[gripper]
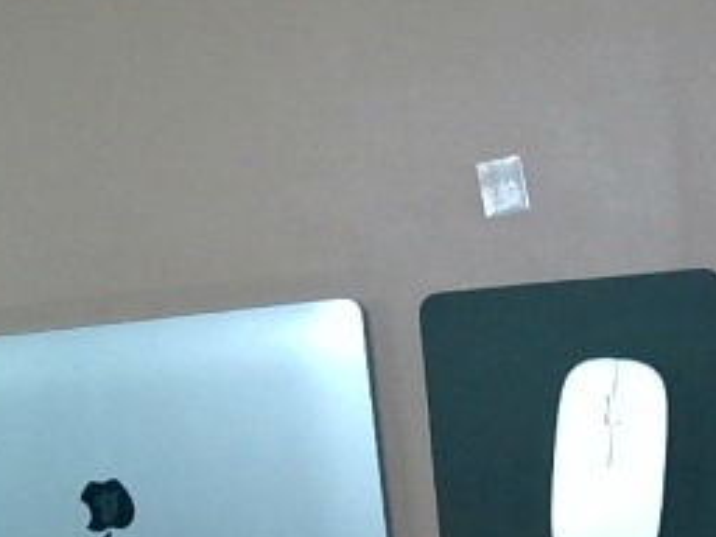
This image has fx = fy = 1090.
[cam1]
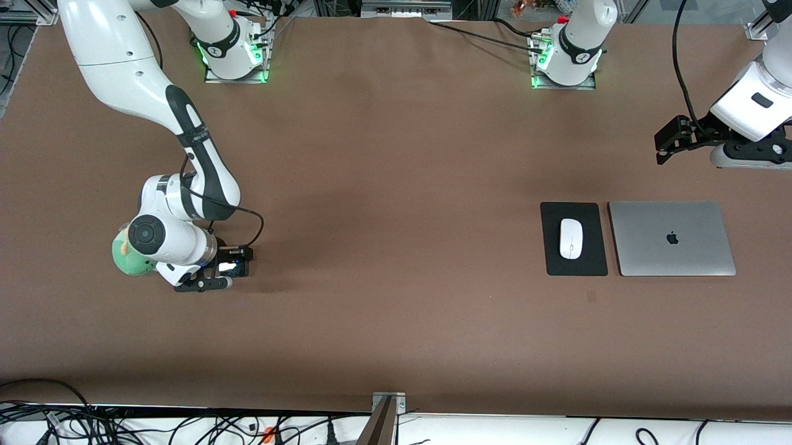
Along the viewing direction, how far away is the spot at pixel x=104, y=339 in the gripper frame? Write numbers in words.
sixty-two centimetres
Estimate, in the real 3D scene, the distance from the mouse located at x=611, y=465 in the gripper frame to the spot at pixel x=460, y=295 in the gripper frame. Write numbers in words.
twelve centimetres
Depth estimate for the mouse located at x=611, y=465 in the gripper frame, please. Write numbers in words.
fifty-six centimetres
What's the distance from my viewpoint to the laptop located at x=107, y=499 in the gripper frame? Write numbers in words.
sixty-one centimetres
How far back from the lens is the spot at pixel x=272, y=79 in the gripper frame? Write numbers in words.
sixty-one centimetres
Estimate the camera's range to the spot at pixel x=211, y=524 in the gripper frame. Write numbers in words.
sixty centimetres
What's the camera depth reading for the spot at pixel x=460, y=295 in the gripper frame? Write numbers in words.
fifty-eight centimetres
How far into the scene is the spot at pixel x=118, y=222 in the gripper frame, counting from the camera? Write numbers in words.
sixty-three centimetres
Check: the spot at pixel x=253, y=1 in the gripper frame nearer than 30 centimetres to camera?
nope
